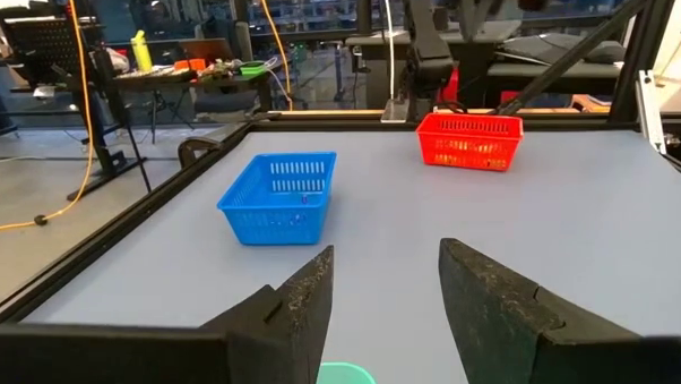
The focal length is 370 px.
Quick one: depth of point (231, 101)?
Around 2.47m
Does point (127, 308) lie farther from the camera than point (276, 342)? Answer yes or no.
Yes
Work out how far point (178, 211) is from the camera's viewpoint.
Around 0.50m
how far is it point (97, 120) to point (127, 308)
Around 2.58m
What's the depth of point (224, 22) in this frame?
Around 2.95m
Length of the straight line joining point (128, 53) and point (178, 211)?
Around 2.34m
Depth estimate for point (128, 53), please.
Around 2.33m
